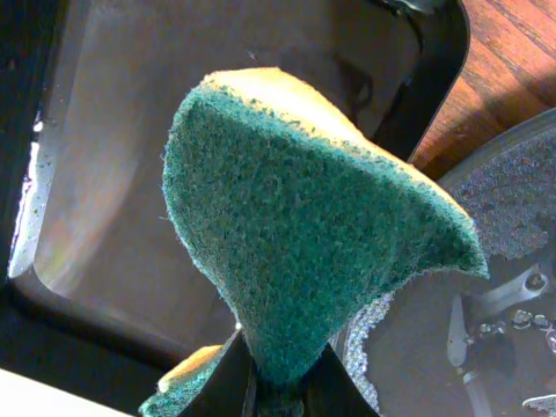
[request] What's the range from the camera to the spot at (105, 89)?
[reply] approx. 202 mm
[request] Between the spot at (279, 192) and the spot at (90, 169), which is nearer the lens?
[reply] the spot at (279, 192)
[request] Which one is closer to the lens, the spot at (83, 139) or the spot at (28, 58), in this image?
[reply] the spot at (28, 58)
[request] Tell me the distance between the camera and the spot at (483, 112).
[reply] approx. 193 mm
